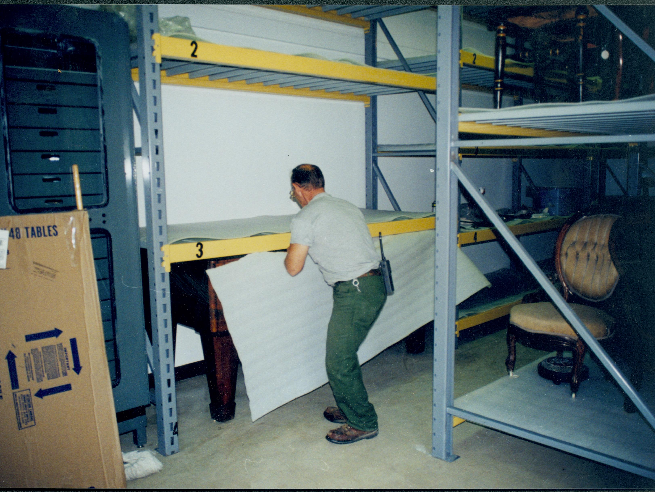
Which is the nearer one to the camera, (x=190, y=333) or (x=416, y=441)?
(x=416, y=441)

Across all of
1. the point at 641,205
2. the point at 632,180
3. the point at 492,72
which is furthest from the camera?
the point at 632,180

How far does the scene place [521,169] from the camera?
20.3 ft

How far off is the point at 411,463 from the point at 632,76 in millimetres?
3184

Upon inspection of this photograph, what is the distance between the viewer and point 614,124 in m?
2.49

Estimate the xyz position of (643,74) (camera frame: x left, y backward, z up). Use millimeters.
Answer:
(-2280, -3359, 1231)

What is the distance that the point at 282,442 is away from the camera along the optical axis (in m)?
2.85

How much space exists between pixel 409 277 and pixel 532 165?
435cm

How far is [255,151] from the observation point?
400 cm

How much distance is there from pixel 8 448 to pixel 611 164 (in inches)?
361

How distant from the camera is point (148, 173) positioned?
2486 millimetres

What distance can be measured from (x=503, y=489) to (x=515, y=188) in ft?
15.0

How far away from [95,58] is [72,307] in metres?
1.27

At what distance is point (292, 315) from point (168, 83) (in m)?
2.00

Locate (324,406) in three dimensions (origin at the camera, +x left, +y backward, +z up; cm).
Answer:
(2, -337, -117)

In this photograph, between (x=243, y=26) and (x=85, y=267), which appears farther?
(x=243, y=26)

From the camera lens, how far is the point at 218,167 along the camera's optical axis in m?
3.80

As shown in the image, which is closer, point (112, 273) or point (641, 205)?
point (112, 273)

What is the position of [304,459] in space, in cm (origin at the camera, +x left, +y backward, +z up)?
(14, -267, -123)

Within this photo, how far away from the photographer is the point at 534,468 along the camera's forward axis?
2572 millimetres

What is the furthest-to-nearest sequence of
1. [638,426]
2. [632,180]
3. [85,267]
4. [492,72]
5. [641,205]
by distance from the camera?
[632,180]
[492,72]
[641,205]
[638,426]
[85,267]

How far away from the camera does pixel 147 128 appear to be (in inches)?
96.6

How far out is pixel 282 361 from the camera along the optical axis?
9.85 ft
